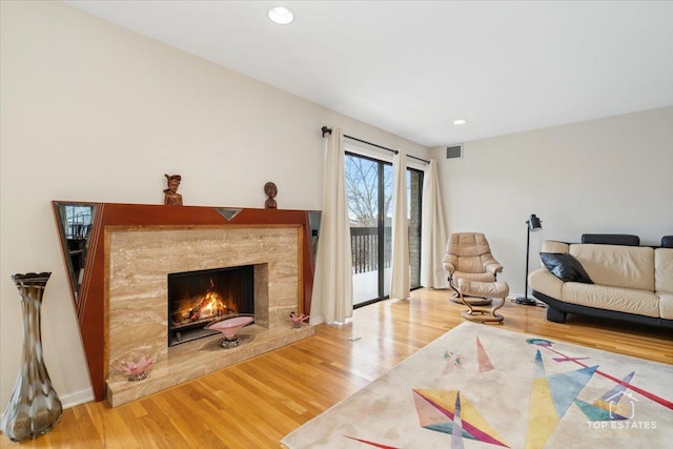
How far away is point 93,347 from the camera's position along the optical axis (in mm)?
1997

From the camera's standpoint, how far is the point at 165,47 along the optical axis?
244 cm

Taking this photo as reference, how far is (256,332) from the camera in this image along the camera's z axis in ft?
9.87

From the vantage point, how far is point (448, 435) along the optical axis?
172 centimetres

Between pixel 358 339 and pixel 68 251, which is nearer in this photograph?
pixel 68 251

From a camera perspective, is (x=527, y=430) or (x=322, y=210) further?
(x=322, y=210)

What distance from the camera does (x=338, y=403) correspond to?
2020 mm

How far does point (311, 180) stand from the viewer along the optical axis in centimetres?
359

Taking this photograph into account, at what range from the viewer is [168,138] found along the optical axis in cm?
246

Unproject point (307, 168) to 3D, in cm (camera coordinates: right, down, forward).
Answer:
(-32, -63, 354)

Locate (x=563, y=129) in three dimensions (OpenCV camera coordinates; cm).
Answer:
(320, -134, 445)

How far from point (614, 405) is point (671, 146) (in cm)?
352

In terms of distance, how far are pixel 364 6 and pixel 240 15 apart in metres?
0.82

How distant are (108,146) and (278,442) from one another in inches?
85.3

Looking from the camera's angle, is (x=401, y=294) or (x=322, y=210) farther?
(x=401, y=294)

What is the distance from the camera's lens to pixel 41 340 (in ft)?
6.12

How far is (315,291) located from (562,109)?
12.1ft

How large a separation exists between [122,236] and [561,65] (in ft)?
12.3

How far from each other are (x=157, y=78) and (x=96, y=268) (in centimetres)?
145

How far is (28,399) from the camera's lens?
1.71m

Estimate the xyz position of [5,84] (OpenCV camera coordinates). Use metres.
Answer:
(-1.89, -0.80, 1.80)

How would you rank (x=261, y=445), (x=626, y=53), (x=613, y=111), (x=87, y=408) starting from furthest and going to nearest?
(x=613, y=111) → (x=626, y=53) → (x=87, y=408) → (x=261, y=445)

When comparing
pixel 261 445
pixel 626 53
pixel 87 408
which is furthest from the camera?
pixel 626 53
